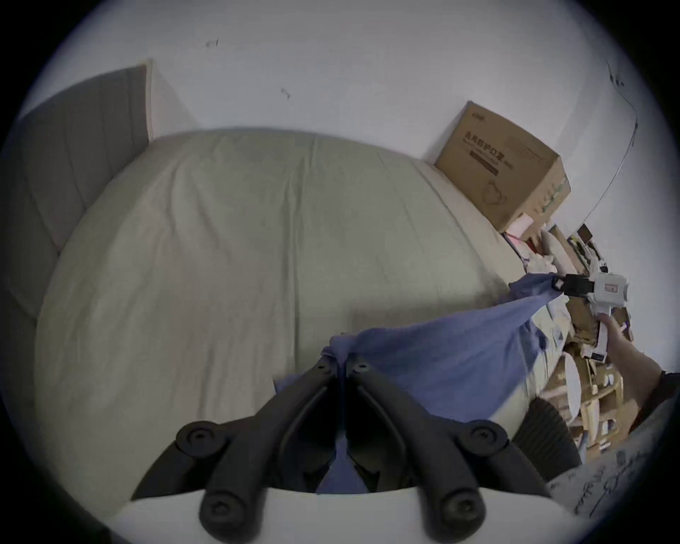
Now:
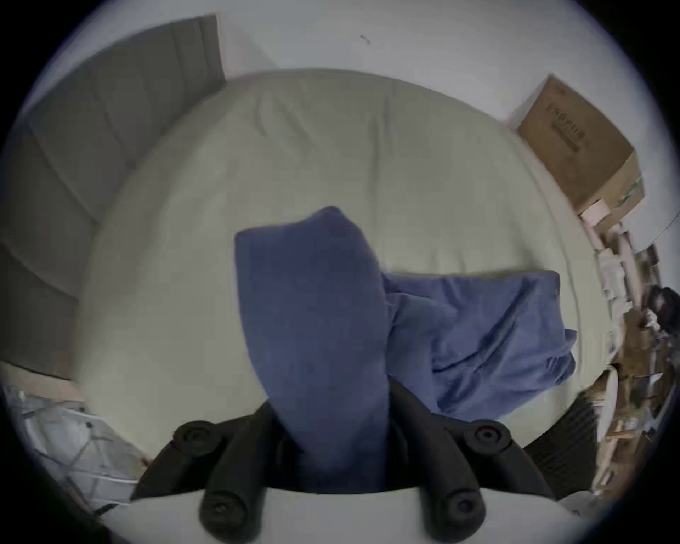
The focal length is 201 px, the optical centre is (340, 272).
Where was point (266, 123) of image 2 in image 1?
[177, 208]
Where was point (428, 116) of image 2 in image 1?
[341, 175]
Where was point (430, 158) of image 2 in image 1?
[341, 234]
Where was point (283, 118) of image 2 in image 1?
[193, 201]
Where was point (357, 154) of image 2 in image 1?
[265, 247]
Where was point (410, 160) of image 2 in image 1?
[320, 243]
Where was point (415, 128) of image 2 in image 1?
[327, 196]
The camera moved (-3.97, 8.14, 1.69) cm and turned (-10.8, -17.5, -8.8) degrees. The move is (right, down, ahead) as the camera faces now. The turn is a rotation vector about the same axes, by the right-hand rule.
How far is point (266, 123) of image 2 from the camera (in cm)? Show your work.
Match in image 1: (177, 208)
Lens distortion: too large to triangulate
Estimated depth ≈ 31.8 cm
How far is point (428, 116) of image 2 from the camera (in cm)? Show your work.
Match in image 1: (341, 175)
Lens distortion: too large to triangulate
Estimated depth ≈ 38.6 cm
